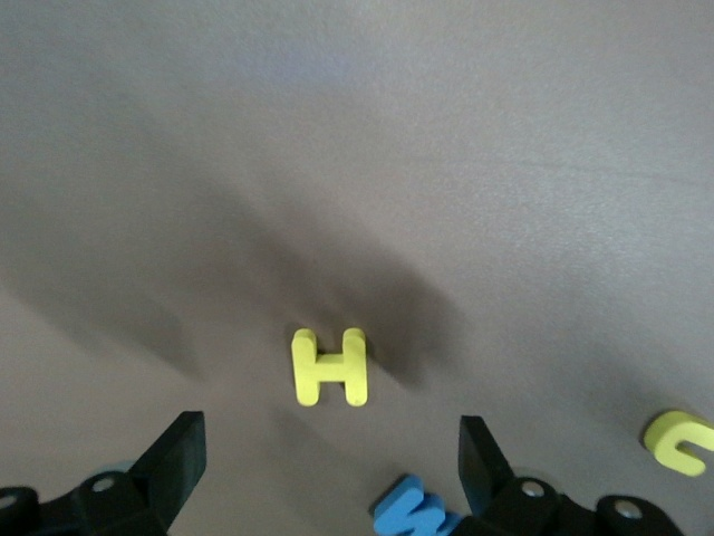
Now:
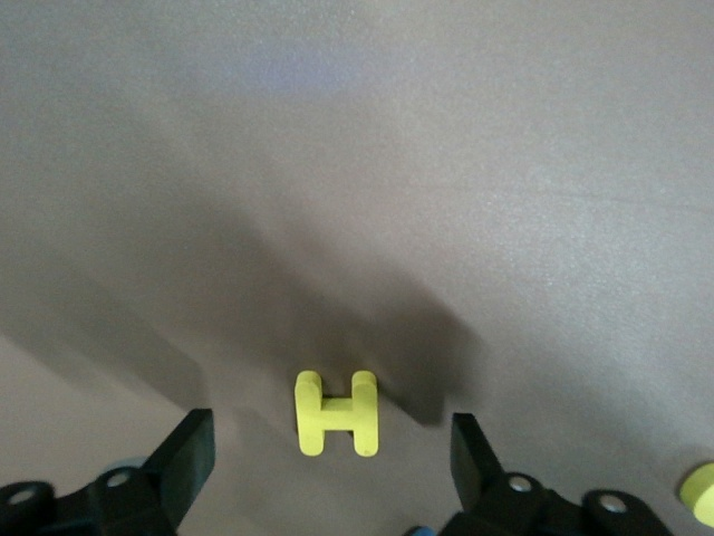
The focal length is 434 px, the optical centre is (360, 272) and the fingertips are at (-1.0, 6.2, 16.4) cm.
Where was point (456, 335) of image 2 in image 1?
[434, 293]
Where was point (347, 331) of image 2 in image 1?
[337, 293]
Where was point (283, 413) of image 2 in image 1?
[281, 366]
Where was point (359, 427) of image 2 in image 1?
[350, 378]
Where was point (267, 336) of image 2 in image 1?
[264, 298]
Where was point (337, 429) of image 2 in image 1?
[330, 380]
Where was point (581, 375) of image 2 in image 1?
[550, 330]
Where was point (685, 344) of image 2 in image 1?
[642, 299]
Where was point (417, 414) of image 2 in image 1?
[403, 368]
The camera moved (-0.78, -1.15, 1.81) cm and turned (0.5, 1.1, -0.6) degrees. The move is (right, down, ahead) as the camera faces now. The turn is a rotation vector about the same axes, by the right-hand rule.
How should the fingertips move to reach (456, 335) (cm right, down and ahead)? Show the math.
In image 1: (434, 293)
Lens distortion: small
With the camera's turn undone = (434, 293) rotated by (-0.5, -1.1, 0.6) degrees = (425, 297)
Parallax in y = 297 − 335 = -38 px
Pixels from centre = 297 − 272 = 25 px
Depth = (focal length × move down − pixels from centre × move ahead) / parallax = (434 × (-1.15) − 25 × 1.81) / (-38) = (-499.1 − 45.25) / (-38) = -544.35 / (-38) = 14.3 cm
Right of the camera = (x − centre x) × depth / focal length = (456 − 360) × 14.3 / 434 = 3.2 cm
Down from the camera = (y − centre y) × depth / focal length = (335 − 272) × 14.3 / 434 = 2.1 cm
Offset = (right, down, depth) − fingertips = (3.2, 2.1, 14.3) − (-1.0, 6.2, 16.4) = (4.2, -4.1, -2.1) cm
Would the fingertips close on that exact spot? no
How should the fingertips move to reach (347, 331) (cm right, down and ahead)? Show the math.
In image 1: (337, 293)
Lens distortion: small
With the camera's turn undone = (337, 293) rotated by (-0.5, -1.1, 0.6) degrees = (328, 297)
Parallax in y = 297 − 331 = -34 px
Pixels from centre = 297 − 272 = 25 px
Depth = (focal length × move down − pixels from centre × move ahead) / parallax = (434 × (-1.15) − 25 × 1.81) / (-34) = (-499.1 − 45.25) / (-34) = -544.35 / (-34) = 16.0 cm
Right of the camera = (x − centre x) × depth / focal length = (347 − 360) × 16.0 / 434 = -0.5 cm
Down from the camera = (y − centre y) × depth / focal length = (331 − 272) × 16.0 / 434 = 2.2 cm
Offset = (right, down, depth) − fingertips = (-0.5, 2.2, 16.0) − (-1.0, 6.2, 16.4) = (0.5, -4.0, -0.4) cm
Would the fingertips close on that exact spot? no
